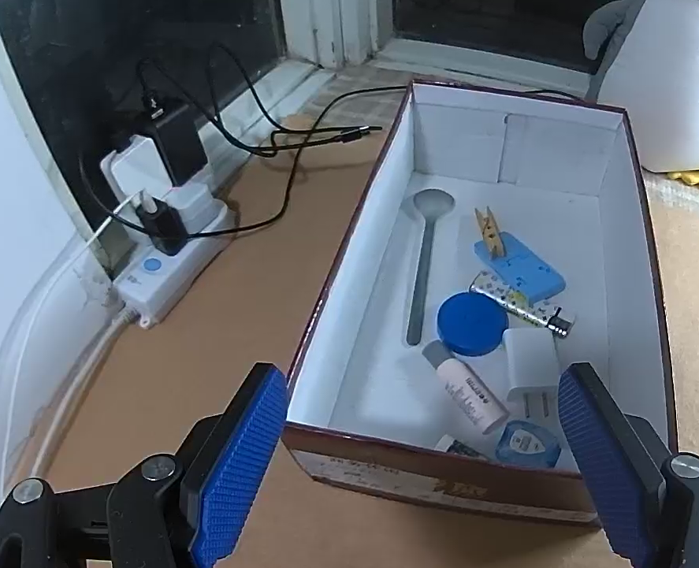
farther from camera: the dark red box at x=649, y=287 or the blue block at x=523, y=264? blue block
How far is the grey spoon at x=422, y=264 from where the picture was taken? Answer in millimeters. 389
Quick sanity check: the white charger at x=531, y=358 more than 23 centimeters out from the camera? Yes.
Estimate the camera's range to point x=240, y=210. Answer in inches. 17.9
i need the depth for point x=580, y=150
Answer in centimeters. 38.4
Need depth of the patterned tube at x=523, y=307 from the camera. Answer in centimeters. 34.1
